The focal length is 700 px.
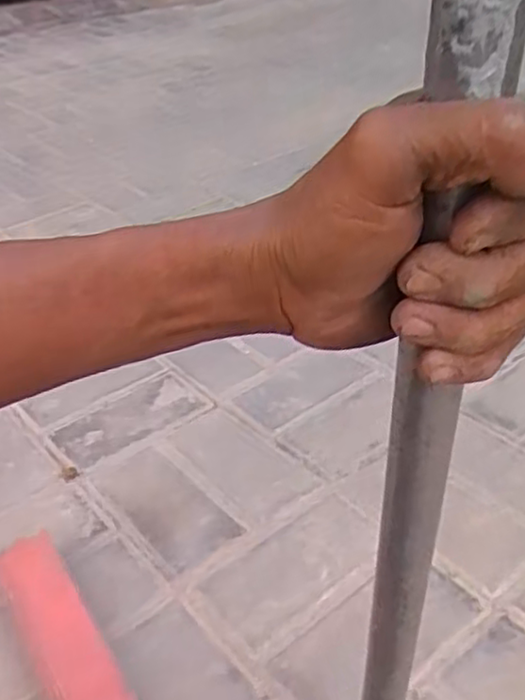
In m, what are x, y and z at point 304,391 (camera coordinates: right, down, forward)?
(0.056, 0.056, 0.932)

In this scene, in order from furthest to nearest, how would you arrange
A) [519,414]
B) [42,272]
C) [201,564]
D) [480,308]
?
[519,414] > [201,564] > [42,272] > [480,308]

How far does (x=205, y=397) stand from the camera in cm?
93.4

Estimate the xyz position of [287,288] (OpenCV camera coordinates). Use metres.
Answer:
(0.008, -0.020, 0.228)

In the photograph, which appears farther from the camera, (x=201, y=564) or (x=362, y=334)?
(x=201, y=564)

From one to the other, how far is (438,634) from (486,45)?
0.553 metres

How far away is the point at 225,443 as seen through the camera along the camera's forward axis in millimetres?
852

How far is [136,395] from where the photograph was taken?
931 mm

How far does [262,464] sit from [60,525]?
0.768ft

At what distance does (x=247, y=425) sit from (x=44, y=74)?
6.549ft

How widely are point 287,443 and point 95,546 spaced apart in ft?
0.827

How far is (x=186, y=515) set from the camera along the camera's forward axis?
74.8 centimetres

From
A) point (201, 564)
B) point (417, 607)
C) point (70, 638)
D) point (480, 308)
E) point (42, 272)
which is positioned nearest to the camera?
point (480, 308)

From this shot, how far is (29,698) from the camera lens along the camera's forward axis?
585 millimetres

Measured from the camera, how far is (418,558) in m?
0.313

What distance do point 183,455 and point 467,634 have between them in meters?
0.367

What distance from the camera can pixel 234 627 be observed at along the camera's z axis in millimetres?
634

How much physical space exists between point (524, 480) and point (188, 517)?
14.75 inches

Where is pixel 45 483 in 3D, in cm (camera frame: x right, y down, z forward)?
(-25.2, 15.5, 80.2)

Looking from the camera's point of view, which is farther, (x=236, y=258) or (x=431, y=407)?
(x=431, y=407)

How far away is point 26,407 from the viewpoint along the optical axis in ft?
2.922

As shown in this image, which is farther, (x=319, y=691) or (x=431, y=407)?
(x=319, y=691)

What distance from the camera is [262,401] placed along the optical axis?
0.917m
